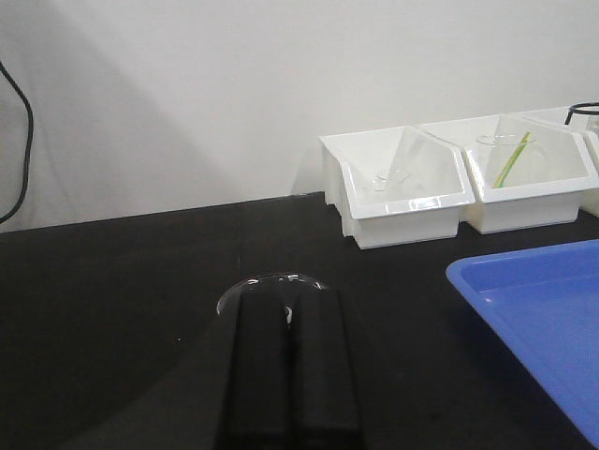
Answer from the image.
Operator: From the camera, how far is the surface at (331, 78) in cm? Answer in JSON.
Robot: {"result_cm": 78.4}
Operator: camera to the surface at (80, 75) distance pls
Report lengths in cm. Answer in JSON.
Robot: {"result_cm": 74.5}
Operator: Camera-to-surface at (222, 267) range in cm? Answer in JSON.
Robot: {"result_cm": 59.4}
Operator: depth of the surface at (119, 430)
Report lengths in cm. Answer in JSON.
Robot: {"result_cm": 6.4}
